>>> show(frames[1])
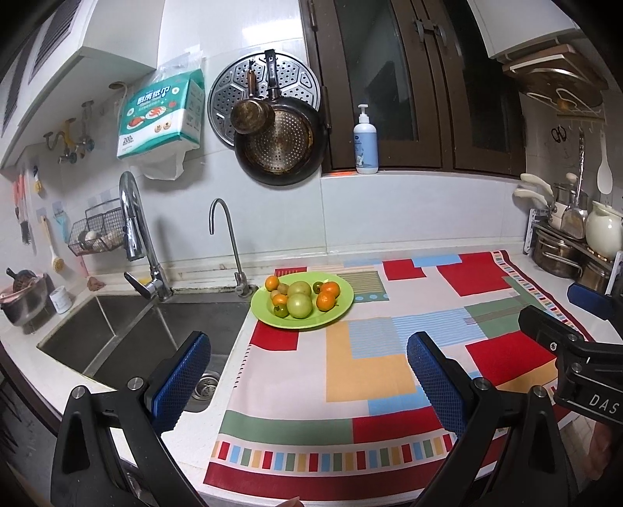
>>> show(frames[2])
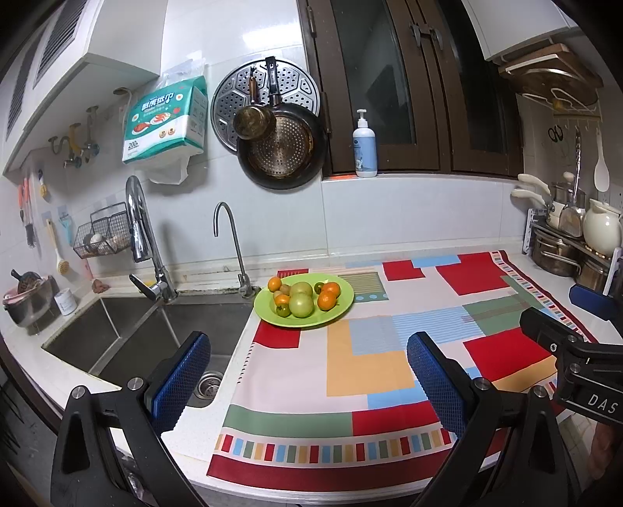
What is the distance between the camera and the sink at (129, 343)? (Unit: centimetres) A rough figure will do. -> 46 centimetres
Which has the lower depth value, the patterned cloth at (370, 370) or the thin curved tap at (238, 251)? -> the patterned cloth
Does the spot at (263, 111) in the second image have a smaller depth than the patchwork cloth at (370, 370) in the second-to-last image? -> nope
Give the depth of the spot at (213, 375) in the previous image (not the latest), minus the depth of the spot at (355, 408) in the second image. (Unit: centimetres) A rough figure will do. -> 9 centimetres
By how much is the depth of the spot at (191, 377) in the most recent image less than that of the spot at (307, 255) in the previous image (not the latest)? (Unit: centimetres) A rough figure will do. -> 57 centimetres
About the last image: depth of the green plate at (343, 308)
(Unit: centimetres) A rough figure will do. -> 47 centimetres
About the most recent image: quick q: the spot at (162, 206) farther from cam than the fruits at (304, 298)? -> yep
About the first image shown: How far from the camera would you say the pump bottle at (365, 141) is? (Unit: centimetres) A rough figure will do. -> 53 centimetres
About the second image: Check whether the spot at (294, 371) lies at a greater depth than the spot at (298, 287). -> nope
